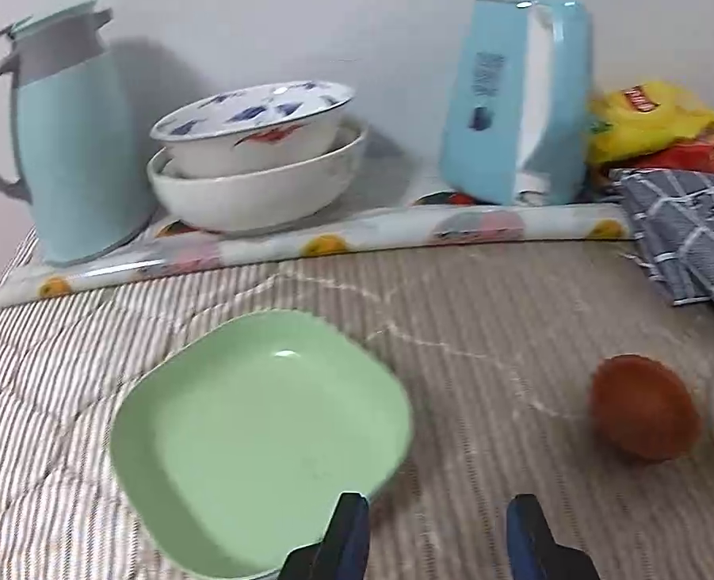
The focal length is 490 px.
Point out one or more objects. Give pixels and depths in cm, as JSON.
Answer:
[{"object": "thermos jug", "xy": [66, 143], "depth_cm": 36.2}, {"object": "blue kettle", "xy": [517, 104], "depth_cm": 37.8}, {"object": "green plate", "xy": [264, 436], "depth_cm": 25.2}]

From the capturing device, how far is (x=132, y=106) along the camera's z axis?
47.9cm

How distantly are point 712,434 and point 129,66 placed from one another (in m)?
0.624

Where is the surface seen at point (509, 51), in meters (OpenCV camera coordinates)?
(0.117, -0.208, 0.365)

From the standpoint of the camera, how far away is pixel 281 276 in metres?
0.382

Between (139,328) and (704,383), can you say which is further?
(139,328)

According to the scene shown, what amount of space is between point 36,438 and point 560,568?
336 millimetres

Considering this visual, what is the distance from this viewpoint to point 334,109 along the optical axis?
14.51 inches

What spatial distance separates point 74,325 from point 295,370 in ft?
0.724

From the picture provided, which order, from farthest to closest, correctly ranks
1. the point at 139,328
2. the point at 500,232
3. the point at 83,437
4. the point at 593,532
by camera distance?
the point at 500,232 > the point at 139,328 > the point at 83,437 > the point at 593,532

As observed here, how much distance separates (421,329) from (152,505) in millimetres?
204

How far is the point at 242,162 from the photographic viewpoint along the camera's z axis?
1.179 feet

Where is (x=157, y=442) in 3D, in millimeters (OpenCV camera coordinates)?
(-116, 80, 251)

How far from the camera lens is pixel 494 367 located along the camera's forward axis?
0.983 ft

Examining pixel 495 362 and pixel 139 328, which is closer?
pixel 495 362

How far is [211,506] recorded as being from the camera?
0.725 feet

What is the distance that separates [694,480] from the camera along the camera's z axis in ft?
0.725

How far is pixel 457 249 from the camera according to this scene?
1.305ft
